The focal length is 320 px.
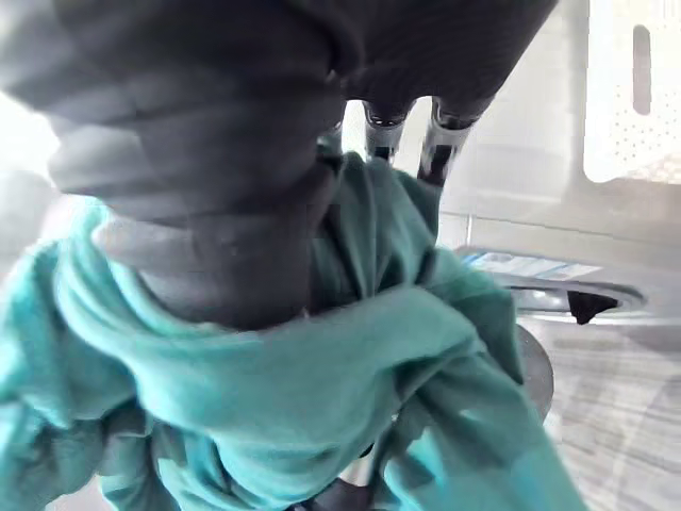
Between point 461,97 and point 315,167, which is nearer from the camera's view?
point 315,167

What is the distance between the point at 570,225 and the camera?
0.323 meters

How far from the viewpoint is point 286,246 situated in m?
0.061

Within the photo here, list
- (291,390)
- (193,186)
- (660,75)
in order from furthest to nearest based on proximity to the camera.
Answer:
(660,75) > (291,390) > (193,186)

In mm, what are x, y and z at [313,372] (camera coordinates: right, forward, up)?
(-5, 69, -22)

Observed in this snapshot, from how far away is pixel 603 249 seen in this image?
31.8 cm

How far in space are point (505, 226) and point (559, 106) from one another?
154 mm

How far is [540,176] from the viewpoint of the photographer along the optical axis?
33.3cm

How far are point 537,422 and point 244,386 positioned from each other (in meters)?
0.072

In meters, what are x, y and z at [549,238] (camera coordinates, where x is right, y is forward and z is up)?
(0.214, 0.321, 0.029)

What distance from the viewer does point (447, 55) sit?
69 millimetres

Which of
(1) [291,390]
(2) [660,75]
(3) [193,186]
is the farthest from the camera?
(2) [660,75]

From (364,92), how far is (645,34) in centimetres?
42.7

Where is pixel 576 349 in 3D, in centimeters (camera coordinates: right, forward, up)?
(70.5, 93.7, -23.9)

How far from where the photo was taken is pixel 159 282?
6.0cm

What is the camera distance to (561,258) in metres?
0.317

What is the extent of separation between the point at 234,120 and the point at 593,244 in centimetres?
38.6

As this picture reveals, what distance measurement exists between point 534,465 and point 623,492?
41.17 inches

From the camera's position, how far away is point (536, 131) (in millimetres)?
343

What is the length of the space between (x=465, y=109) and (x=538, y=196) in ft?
0.956

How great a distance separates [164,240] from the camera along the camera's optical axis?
0.179ft

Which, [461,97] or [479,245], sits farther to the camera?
[479,245]

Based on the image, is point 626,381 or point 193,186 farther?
point 626,381
